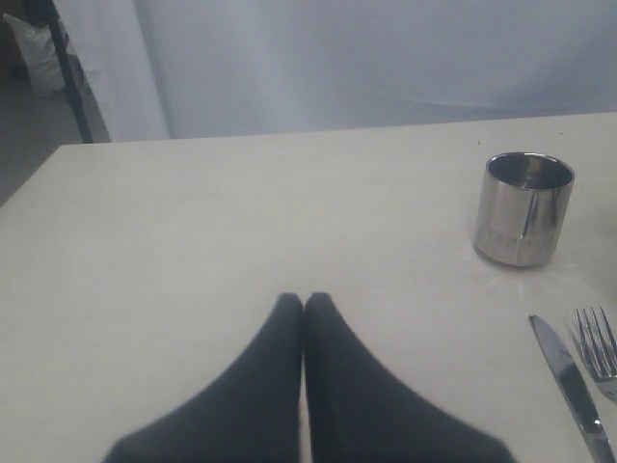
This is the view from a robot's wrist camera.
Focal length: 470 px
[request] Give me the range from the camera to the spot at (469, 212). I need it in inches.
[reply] 19.1
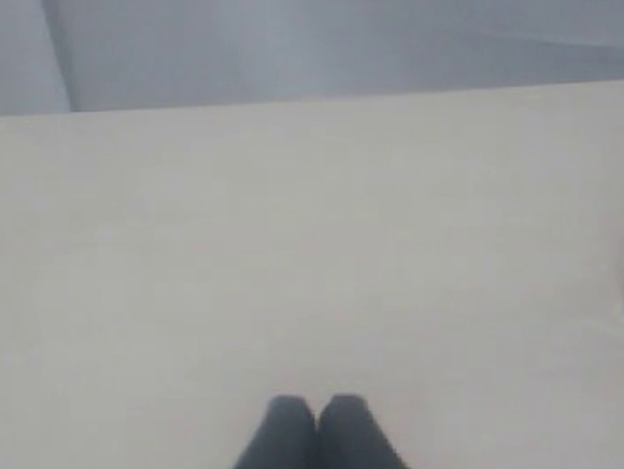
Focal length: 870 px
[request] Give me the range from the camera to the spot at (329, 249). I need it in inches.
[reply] 19.8
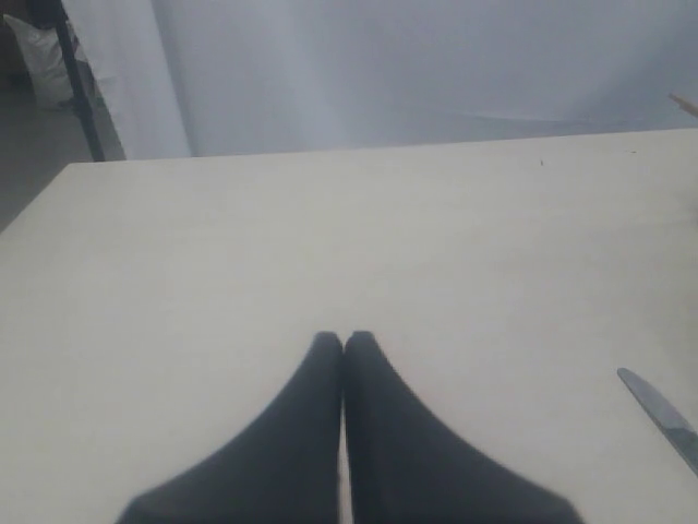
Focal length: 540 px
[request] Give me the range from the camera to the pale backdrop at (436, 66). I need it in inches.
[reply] 32.5
